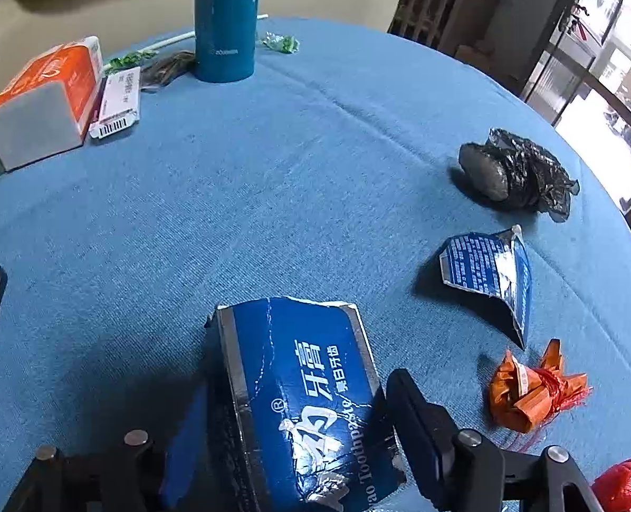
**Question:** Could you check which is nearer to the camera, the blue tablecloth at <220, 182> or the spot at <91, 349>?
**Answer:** Pretty sure it's the spot at <91, 349>.

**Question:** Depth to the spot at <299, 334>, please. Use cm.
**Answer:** That's 11.2 centimetres.

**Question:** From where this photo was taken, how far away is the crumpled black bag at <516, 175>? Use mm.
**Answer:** It's roughly 214 millimetres from the lens.

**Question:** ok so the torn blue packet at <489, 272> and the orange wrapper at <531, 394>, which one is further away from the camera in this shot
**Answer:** That would be the torn blue packet.

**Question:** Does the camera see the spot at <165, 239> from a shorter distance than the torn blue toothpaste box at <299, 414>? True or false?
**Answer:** False.

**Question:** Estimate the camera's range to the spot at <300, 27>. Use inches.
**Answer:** It's about 16.8 inches away.

